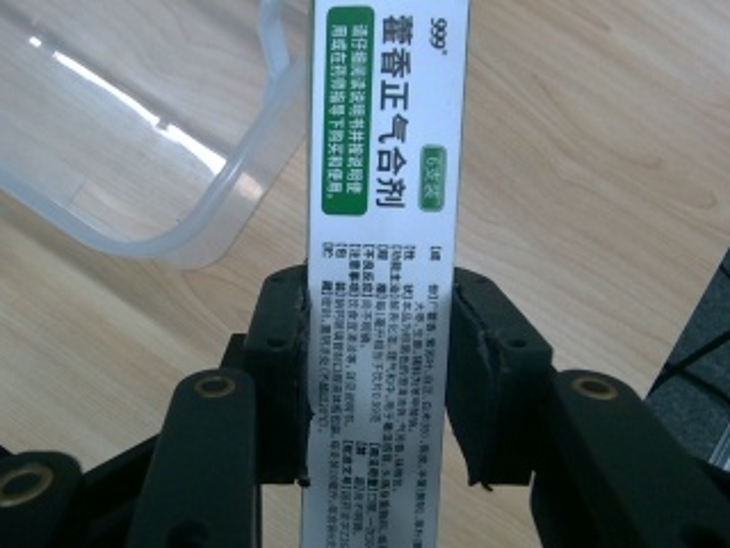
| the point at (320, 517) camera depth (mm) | 100 |
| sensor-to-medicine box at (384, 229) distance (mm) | 94 |
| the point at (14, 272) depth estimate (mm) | 267 |
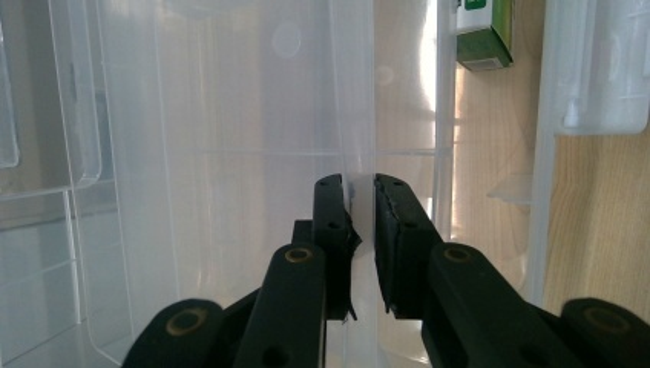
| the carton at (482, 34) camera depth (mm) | 148 |
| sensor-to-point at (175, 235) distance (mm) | 255 |
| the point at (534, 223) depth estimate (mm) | 214 |
